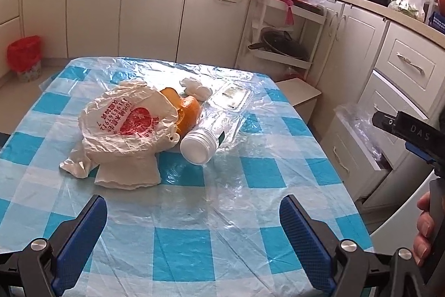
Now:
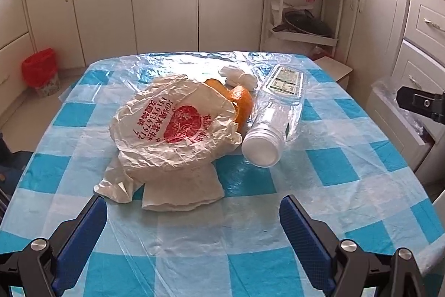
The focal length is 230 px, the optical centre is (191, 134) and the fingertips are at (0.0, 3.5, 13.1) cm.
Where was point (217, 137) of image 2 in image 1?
[159, 134]
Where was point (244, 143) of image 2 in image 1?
[181, 143]
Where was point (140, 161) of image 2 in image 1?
[97, 147]
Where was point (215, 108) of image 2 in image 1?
[163, 112]
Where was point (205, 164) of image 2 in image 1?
[148, 155]
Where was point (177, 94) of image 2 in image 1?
[136, 97]
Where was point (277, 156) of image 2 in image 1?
[207, 157]
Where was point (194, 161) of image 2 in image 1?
[139, 151]
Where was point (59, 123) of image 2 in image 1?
[37, 109]
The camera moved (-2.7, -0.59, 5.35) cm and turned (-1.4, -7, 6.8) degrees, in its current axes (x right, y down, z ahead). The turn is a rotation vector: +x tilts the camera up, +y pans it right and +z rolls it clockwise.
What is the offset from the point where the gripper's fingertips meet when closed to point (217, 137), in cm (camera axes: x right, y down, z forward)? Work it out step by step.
Match in image 1: (159, 134)
Lens distortion: small
Corrected for the turn = (159, 134) rotated by (1.4, 7, -6.8) degrees = (187, 131)
Parallax in x = 187 - 217 = -30 px
Pixels from centre = 187 - 191 = -4 px
Depth = (focal length × move right - pixels from centre × move ahead) / parallax = (230 × (-2.7) - (-4) × 5.35) / (-30) = (-621 - (-21.4)) / (-30) = -599.6 / (-30) = 20.0 cm
Right of the camera = (x - centre x) × depth / focal length = (217 - 191) × 20.0 / 230 = 2.3 cm
Down from the camera = (y - centre y) × depth / focal length = (137 - 134) × 20.0 / 230 = 0.3 cm
From the fingertips = (right, down, depth) - fingertips = (2.3, 0.3, 20.0) - (0.0, 3.5, 13.1) = (2.3, -3.2, 6.9) cm
Is that point where the fingertips would close? no
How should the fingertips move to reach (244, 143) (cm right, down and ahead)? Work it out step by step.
Match in image 1: (181, 143)
Lens distortion: small
Corrected for the turn = (181, 143) rotated by (1.4, 7, -6.8) degrees = (210, 137)
Parallax in x = 210 - 244 = -34 px
Pixels from centre = 210 - 191 = 19 px
Depth = (focal length × move right - pixels from centre × move ahead) / parallax = (230 × (-2.7) - 19 × 5.35) / (-34) = (-621 - 101.65) / (-34) = -722.65 / (-34) = 21.3 cm
Right of the camera = (x - centre x) × depth / focal length = (244 - 191) × 21.3 / 230 = 4.9 cm
Down from the camera = (y - centre y) × depth / focal length = (143 - 134) × 21.3 / 230 = 0.8 cm
From the fingertips = (right, down, depth) - fingertips = (4.9, 0.8, 21.3) - (0.0, 3.5, 13.1) = (4.9, -2.7, 8.2) cm
Is that point where the fingertips would close? no
